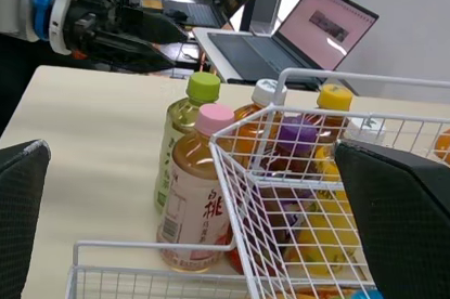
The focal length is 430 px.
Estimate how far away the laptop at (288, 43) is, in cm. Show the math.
Actual span ≈ 34.9 cm
Endpoints: (235, 69), (363, 7)
Span in the image = √((363 - 235)² + (69 - 7)²) = 142 px
Depth = focal length × actual span / span in the image = 430 × 34.9 / 142 = 105.7 cm
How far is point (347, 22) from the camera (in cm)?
107.2
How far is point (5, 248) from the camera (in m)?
0.073
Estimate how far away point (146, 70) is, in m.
0.378
